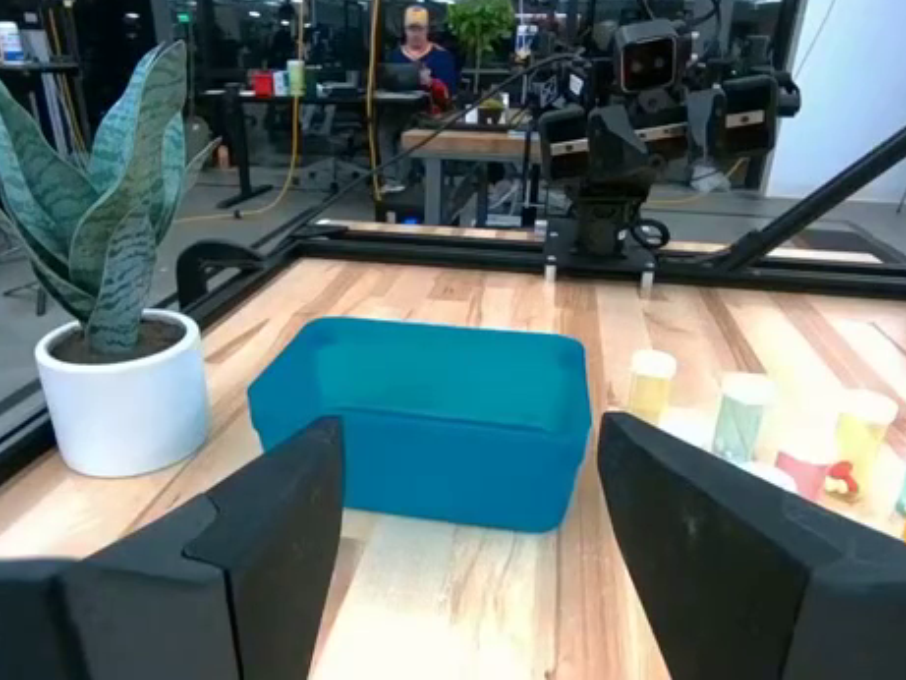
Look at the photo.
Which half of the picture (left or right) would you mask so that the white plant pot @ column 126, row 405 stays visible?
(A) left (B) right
B
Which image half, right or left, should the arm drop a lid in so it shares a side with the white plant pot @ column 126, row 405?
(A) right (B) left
B
